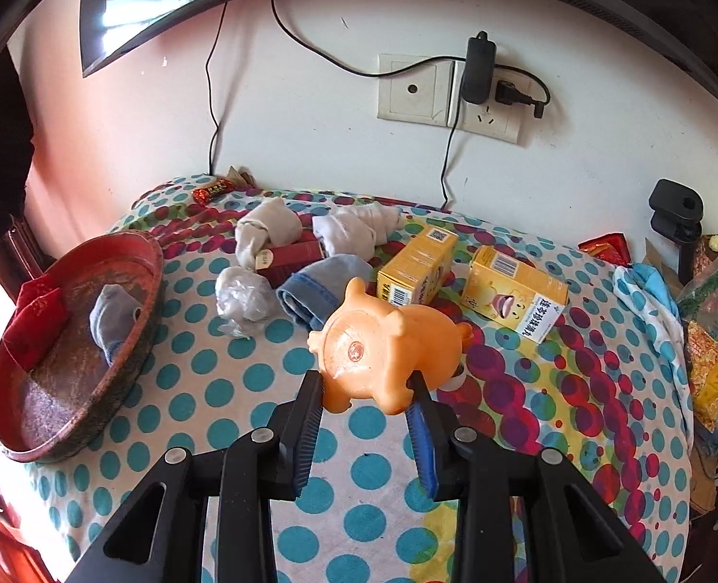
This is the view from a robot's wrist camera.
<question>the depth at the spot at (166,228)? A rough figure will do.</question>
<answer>About 36 centimeters</answer>
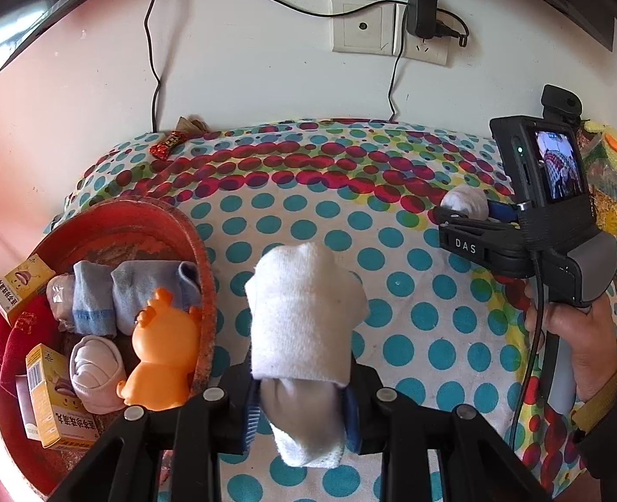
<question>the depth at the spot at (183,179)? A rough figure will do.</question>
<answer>About 30 centimeters</answer>
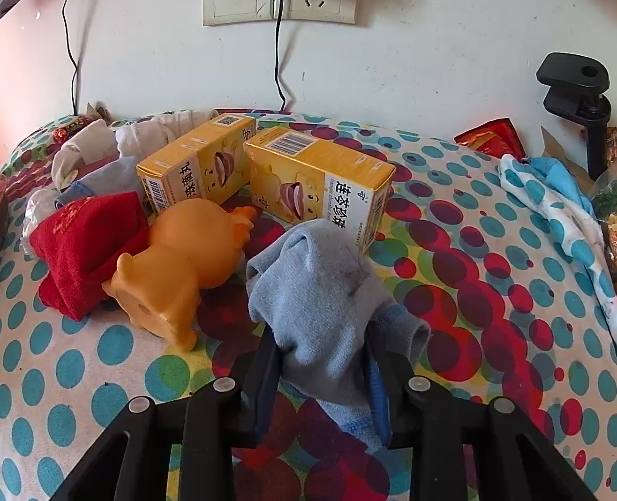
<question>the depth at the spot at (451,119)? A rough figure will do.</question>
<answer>About 27 centimeters</answer>
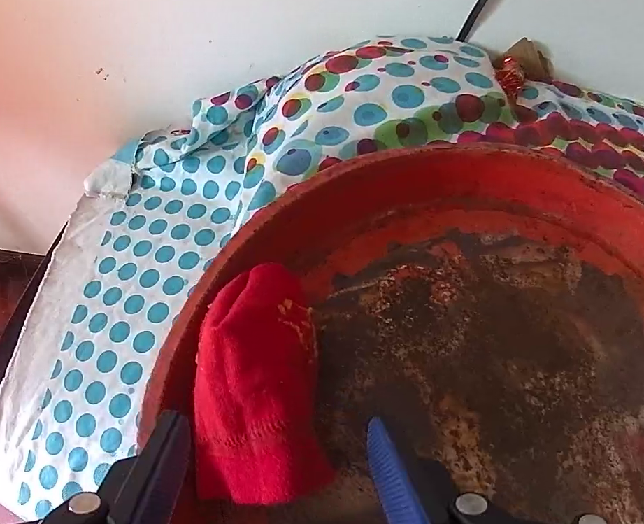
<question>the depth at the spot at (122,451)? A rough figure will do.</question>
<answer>About 31 centimeters</answer>
